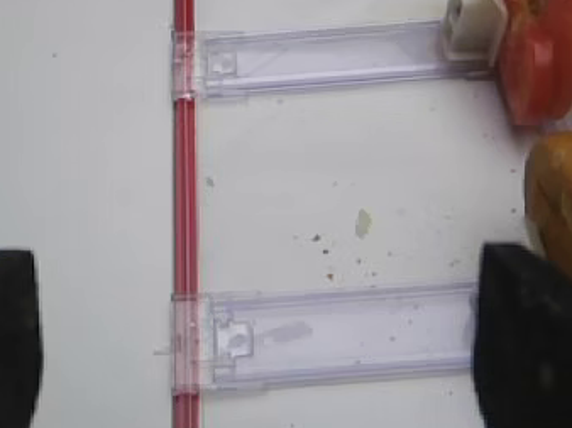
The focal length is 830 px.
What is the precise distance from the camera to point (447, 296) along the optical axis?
13.67 inches

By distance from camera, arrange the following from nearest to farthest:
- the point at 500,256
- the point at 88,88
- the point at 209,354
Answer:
the point at 500,256
the point at 209,354
the point at 88,88

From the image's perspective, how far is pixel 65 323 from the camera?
0.345 metres

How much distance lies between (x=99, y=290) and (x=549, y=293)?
0.274m

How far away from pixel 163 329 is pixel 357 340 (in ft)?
0.258

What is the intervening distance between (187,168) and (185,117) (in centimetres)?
2.8

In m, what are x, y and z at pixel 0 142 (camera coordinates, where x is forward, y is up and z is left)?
(0.385, 0.033, 0.134)

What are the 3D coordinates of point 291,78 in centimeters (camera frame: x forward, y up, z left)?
(39.7, 6.5, -0.3)

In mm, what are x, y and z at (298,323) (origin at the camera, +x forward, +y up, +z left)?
(343, -44, -5)

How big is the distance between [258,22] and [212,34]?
24 millimetres

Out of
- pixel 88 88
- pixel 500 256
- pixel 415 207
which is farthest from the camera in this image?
pixel 88 88

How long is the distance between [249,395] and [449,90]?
169 millimetres

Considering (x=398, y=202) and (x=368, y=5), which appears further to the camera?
(x=368, y=5)

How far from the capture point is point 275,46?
0.406 meters

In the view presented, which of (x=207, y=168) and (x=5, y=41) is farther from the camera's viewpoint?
(x=5, y=41)

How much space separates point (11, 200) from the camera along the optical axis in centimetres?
37.1

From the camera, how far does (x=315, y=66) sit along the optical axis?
0.400 m

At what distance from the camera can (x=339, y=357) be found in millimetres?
337

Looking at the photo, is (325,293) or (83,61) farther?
(83,61)

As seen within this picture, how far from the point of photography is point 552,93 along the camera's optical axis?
0.342 meters

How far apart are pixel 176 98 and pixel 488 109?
0.482 feet

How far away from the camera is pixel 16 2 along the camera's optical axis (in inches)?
16.65

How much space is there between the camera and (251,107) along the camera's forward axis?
1.282ft
